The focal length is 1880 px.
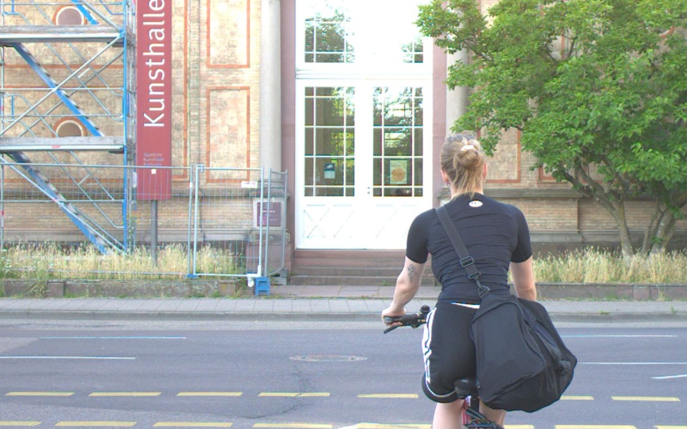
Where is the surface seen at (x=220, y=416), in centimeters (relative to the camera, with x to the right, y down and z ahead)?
(-92, 149, 1404)

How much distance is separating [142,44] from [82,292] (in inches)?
197

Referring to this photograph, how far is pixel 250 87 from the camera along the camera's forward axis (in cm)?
3622

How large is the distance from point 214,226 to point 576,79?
8385mm

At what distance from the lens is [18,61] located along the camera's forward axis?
36.0 m

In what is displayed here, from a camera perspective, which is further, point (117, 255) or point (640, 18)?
point (117, 255)

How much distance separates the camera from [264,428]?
13.2m

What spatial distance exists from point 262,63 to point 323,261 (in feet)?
13.0

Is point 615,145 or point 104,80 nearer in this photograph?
point 615,145

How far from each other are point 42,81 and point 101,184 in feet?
7.42

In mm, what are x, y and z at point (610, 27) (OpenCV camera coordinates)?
(5112, -3559, 35954)

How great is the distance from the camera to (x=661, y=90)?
102ft

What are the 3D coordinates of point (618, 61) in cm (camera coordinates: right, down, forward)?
(467, -260, 3196)

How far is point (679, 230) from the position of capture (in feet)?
108

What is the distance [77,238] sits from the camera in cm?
3620

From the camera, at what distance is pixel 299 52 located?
3613 cm

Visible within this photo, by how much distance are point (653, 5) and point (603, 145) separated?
242 centimetres

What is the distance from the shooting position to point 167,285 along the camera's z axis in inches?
1254

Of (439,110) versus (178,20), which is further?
(439,110)

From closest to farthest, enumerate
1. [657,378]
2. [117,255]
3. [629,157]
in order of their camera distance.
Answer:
[657,378], [629,157], [117,255]

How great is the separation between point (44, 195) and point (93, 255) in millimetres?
4124

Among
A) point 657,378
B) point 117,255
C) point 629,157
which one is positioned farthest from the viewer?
point 117,255

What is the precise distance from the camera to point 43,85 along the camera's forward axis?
36.3 m
